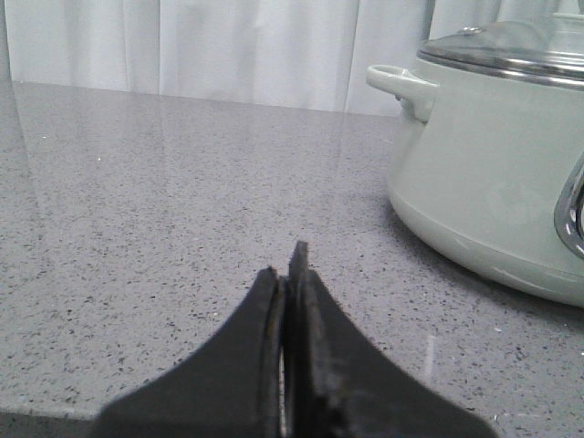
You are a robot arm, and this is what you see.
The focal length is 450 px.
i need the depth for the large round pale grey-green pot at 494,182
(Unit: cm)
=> 26.0
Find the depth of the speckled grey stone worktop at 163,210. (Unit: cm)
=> 36.2
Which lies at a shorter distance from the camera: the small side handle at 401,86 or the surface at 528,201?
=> surface at 528,201
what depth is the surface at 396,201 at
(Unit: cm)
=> 33.6
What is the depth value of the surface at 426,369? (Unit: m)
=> 0.223
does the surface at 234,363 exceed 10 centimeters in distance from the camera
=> Nope
